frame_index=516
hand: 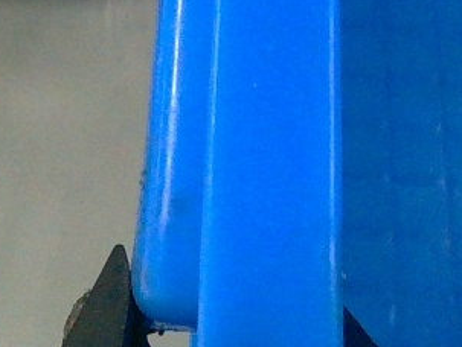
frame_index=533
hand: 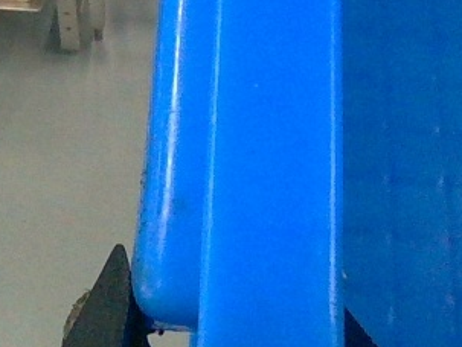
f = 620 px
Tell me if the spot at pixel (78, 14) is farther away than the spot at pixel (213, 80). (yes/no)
yes
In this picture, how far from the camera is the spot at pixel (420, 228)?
24.1 cm
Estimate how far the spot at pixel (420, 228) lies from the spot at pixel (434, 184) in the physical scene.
1.8 cm
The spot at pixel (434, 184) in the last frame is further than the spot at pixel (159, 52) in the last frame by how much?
17.1 cm
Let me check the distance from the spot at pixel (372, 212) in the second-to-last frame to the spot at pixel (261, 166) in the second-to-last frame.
18.3 cm
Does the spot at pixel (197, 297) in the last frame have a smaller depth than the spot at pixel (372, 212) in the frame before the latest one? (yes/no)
yes
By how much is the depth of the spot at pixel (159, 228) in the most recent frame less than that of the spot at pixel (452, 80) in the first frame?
18.3 cm
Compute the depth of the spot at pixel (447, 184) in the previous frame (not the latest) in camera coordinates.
24.5 cm
